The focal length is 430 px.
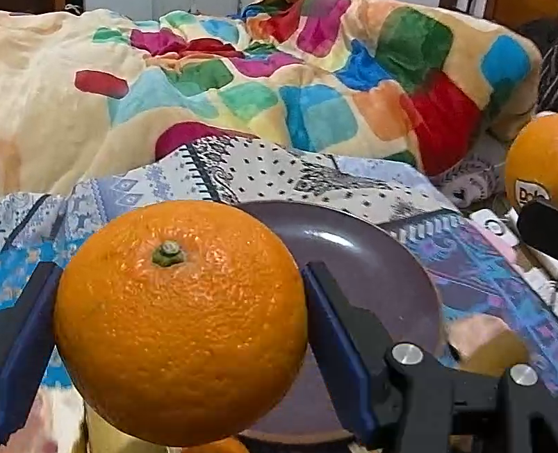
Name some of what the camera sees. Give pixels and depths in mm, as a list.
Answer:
- dark purple plate (377, 267): 302 mm
- large orange (181, 323): 83 mm

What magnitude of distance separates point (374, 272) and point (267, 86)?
402 millimetres

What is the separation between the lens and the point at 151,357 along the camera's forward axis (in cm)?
8.0

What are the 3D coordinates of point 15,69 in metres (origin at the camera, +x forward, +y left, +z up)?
(0.565, 0.424, 0.251)

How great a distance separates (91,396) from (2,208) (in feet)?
1.193

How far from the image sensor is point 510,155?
0.155 metres

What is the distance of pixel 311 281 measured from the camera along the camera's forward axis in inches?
4.13

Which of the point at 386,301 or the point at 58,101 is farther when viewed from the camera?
the point at 58,101

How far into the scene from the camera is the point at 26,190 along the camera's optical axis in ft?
1.365

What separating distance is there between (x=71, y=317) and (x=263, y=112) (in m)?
0.517

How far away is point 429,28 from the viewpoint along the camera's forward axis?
670 millimetres

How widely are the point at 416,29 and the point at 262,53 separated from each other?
0.387 meters

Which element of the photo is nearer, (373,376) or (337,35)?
(373,376)

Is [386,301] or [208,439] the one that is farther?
[386,301]

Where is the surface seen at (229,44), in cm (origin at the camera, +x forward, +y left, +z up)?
(89.6, 10.2, 40.7)

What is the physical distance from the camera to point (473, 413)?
0.235 feet

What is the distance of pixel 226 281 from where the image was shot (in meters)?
0.090

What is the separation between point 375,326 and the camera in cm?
9.0
